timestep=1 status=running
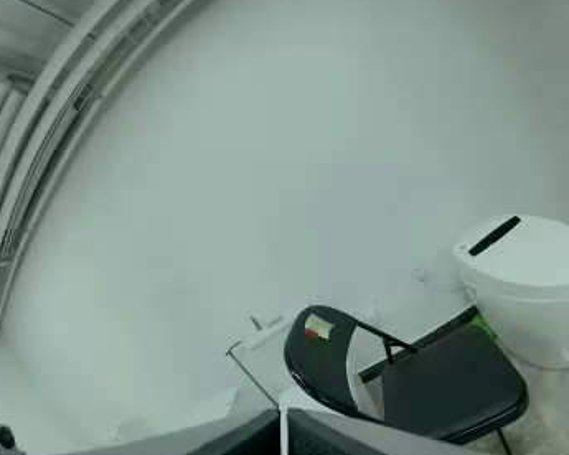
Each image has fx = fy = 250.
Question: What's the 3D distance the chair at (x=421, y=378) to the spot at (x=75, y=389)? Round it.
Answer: Somewhere around 3.2m.

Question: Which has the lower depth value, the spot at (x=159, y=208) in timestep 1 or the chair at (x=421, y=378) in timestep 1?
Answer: That's the chair at (x=421, y=378) in timestep 1.

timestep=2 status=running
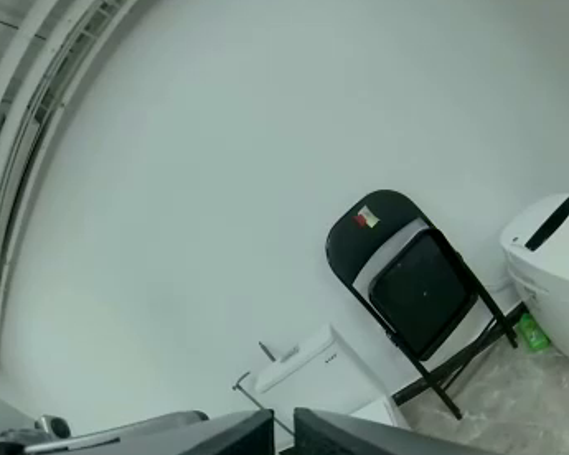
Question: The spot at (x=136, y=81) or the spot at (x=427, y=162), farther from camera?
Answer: The spot at (x=136, y=81) is further.

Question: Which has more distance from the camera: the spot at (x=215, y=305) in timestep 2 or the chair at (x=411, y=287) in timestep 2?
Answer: The spot at (x=215, y=305) in timestep 2 is the farther one.

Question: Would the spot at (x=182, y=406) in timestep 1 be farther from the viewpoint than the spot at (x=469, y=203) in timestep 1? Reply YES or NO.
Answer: YES.

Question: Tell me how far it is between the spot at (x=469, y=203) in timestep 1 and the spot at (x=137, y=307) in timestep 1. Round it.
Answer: Just about 2.2m.

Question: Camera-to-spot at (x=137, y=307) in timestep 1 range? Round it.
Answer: Estimated at 1.6m.

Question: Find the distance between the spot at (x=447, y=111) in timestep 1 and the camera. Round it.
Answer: Depth: 1.2m.

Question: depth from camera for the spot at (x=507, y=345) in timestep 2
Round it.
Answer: 0.9m or so.

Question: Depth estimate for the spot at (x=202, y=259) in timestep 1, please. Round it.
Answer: The depth is 1.5m.

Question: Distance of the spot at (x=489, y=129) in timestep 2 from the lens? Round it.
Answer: Close to 1.0m.

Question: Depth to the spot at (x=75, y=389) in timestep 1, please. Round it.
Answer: I'd say 1.8m.

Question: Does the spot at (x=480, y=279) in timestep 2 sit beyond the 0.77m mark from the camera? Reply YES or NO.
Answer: YES.

